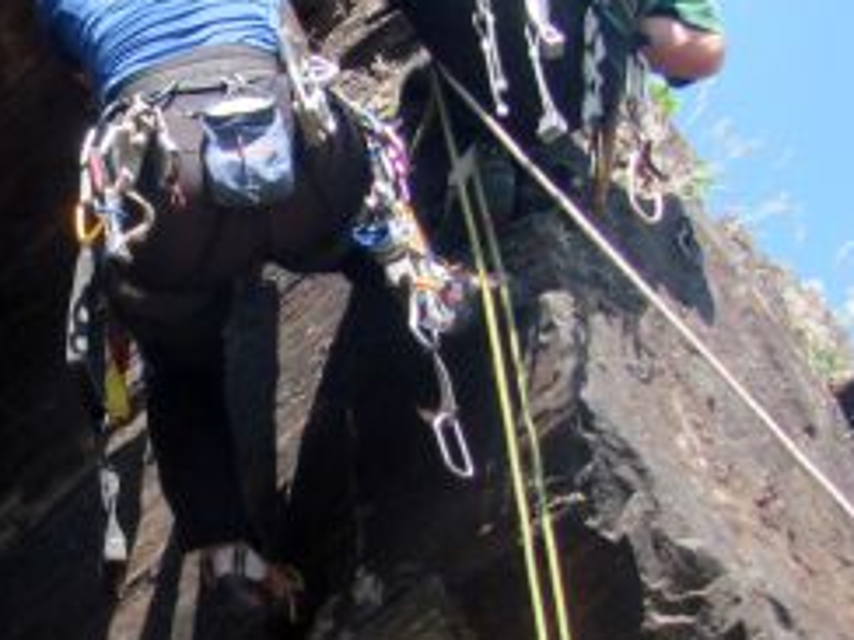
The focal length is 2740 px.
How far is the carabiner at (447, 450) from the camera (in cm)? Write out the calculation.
Edges: (439, 411), (466, 481)
Physical size ≈ 20.3 cm
Size in pixels = √((466 - 439)² + (481 - 411)²) = 75 px
Distance from the camera = focal length × physical size / size in pixels = 2740 × 20.3 / 75 = 741.6 cm
